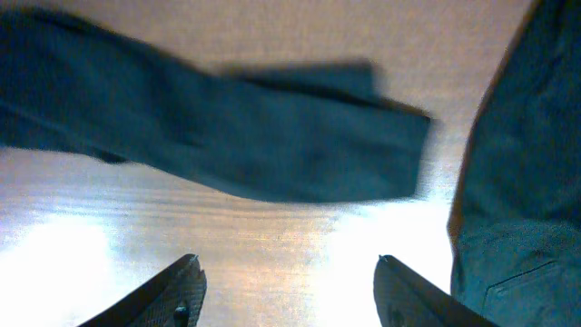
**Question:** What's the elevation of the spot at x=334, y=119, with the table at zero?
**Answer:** 0 mm

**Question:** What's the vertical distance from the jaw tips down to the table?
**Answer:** 232 mm

